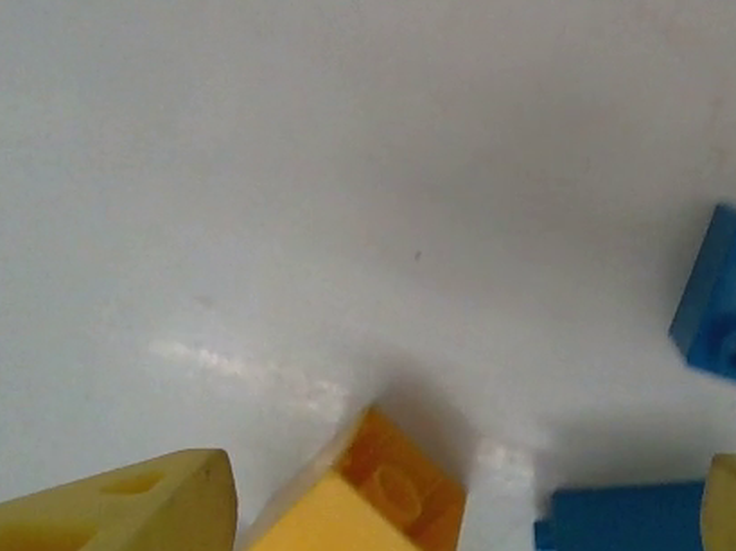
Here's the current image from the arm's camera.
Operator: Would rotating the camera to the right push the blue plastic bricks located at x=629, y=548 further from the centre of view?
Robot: No.
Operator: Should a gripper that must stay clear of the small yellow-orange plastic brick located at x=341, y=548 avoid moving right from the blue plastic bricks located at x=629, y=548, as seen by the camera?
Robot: No.
